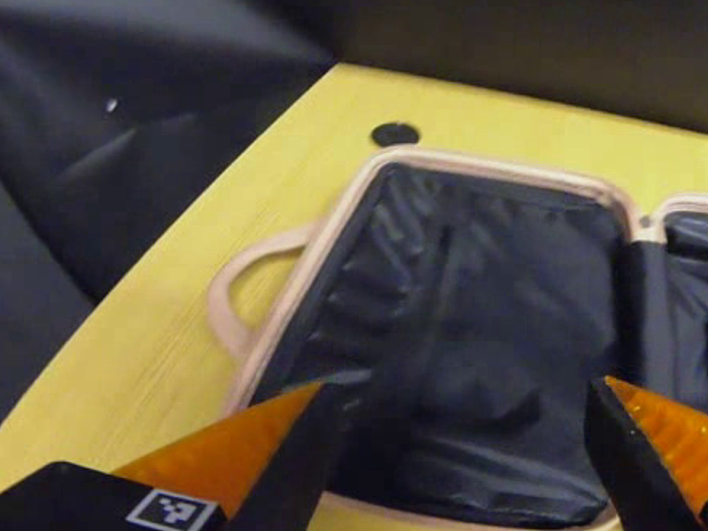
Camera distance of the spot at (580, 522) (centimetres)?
Approximately 24.4 centimetres.
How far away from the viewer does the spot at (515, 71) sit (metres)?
Approximately 0.537 metres.
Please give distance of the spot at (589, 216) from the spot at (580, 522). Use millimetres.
Approximately 262 millimetres.
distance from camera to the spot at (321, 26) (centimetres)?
Approximately 57.4 centimetres.
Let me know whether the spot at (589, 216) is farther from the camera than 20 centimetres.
Yes.
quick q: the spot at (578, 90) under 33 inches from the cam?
Yes.
